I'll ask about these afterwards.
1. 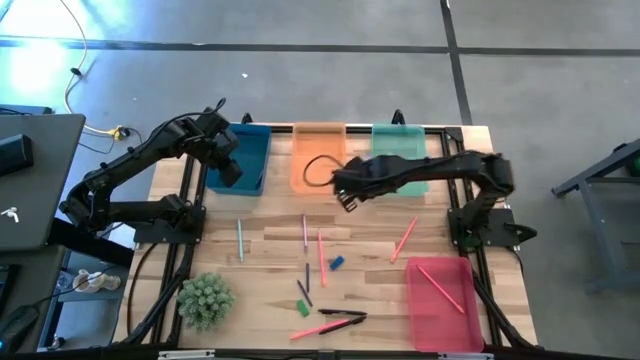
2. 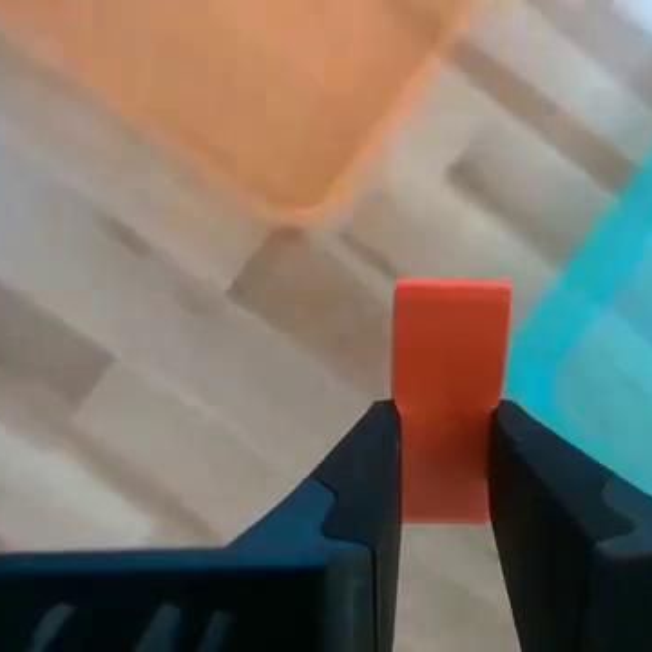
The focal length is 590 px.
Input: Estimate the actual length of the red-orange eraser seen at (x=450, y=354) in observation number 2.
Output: 4.4 centimeters.
